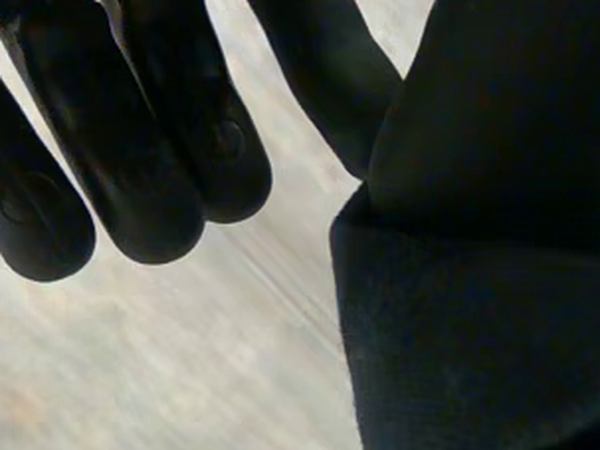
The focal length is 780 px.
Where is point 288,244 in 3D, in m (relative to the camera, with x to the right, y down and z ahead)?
(-0.012, 0.019, 0.733)

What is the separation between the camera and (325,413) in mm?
718

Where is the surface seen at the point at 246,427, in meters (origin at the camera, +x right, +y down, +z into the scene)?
(-0.049, 0.183, 0.691)

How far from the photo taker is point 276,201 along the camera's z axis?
0.736m

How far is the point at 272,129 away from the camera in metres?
0.744

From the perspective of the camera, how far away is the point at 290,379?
0.713m

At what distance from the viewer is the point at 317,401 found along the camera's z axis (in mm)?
718

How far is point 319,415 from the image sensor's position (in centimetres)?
71.6

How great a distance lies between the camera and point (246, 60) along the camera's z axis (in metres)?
0.745

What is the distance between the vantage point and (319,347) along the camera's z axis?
72.8cm

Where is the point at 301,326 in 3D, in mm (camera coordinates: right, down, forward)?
(1, 95, 724)

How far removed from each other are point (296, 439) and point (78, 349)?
21.3cm

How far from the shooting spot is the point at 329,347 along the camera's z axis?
731 millimetres
